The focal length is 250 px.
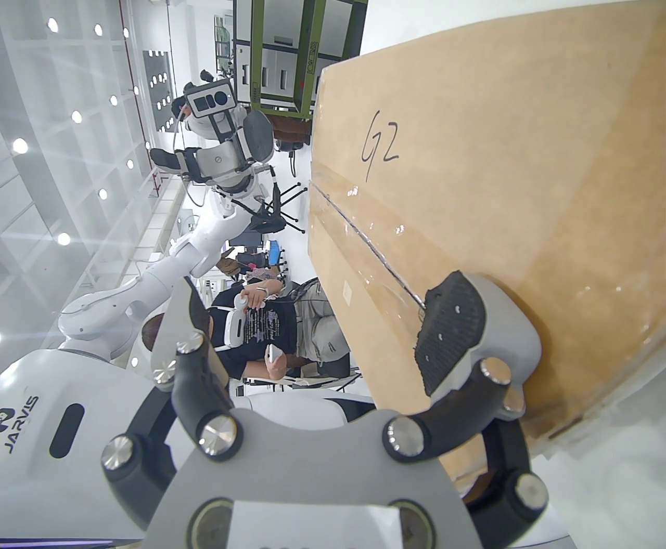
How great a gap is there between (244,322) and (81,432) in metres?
0.808

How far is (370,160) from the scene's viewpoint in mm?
165

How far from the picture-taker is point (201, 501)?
4.6 cm

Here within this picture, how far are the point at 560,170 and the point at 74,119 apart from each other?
6195mm

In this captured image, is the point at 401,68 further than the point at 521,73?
Yes

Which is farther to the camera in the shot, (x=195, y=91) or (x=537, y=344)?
(x=195, y=91)

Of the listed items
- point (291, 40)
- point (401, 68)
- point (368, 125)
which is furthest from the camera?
point (291, 40)

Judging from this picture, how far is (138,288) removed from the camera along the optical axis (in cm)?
50.2

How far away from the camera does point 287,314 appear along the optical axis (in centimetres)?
114.9

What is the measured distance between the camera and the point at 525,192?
7.4 cm

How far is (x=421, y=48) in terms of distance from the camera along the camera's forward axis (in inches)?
4.25

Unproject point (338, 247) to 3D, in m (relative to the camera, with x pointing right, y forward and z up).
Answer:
(0.010, 0.239, 0.016)

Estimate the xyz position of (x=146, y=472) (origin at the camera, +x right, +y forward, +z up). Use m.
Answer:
(-0.045, 0.055, -0.051)

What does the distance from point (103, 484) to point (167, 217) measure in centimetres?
629.3

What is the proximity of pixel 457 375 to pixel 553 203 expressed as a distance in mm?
58

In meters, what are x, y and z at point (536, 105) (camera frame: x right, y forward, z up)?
(0.062, 0.068, 0.047)

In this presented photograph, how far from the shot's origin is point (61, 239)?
11.896 ft

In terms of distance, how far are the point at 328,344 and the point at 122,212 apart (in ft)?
19.628

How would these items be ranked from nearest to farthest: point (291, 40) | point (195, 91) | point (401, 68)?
point (401, 68) → point (195, 91) → point (291, 40)

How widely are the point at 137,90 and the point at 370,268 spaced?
7415 mm

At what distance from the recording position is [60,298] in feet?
11.772

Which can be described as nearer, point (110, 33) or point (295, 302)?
point (295, 302)

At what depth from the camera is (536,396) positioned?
77 mm
